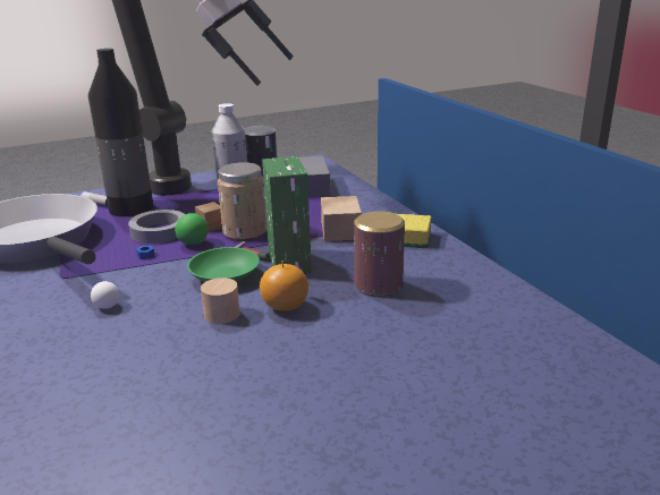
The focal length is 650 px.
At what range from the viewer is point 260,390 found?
77.0 cm

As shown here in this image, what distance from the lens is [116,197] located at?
1260 millimetres

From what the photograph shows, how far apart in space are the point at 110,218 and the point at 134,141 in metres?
0.162

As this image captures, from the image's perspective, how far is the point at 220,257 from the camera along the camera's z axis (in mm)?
1072

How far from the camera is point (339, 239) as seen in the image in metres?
1.148

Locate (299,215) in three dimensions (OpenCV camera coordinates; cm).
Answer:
(-4.6, -4.9, 99.9)

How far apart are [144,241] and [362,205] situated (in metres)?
0.429

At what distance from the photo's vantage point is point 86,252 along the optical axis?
3.141ft

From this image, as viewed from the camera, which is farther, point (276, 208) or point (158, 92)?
point (158, 92)

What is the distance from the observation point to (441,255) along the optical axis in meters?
1.091

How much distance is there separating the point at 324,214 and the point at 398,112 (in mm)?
556

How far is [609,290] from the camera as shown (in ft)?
3.521

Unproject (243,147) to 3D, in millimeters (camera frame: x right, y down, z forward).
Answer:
(-185, -213, 1389)

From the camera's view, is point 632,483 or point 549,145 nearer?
point 632,483

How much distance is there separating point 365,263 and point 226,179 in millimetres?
316

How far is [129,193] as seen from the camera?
4.127 ft

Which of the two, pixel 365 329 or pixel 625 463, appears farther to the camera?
pixel 365 329
